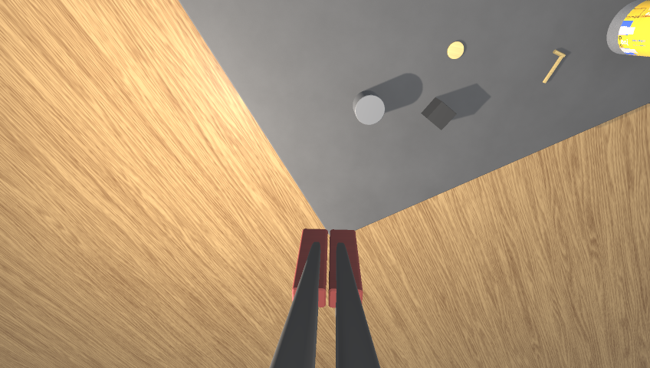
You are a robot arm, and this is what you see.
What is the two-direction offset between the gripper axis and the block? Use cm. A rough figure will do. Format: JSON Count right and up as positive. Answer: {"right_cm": 13, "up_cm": 1}
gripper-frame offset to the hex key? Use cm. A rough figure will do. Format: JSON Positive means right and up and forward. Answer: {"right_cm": 26, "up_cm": 6, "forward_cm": 28}
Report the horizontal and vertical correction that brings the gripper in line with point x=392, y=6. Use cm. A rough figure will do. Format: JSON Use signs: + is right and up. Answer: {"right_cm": 6, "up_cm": 12}
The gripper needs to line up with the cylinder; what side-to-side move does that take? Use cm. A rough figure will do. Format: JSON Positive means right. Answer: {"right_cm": 4}
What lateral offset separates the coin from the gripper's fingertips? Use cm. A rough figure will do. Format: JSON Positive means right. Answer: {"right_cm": 14}
